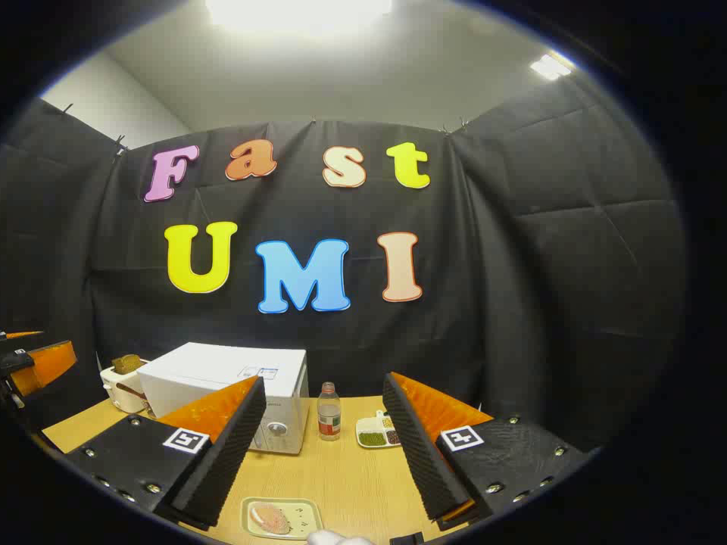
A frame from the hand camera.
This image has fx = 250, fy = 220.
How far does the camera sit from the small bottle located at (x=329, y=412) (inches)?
approximately 19.6 in
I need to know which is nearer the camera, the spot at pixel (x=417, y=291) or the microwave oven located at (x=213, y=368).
the microwave oven located at (x=213, y=368)
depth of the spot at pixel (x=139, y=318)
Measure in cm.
approximately 66.3 cm
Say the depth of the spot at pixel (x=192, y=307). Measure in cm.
approximately 77.2 cm
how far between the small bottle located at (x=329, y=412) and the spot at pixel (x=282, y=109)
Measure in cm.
approximately 237.3 cm
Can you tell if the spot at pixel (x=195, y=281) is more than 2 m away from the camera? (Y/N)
N
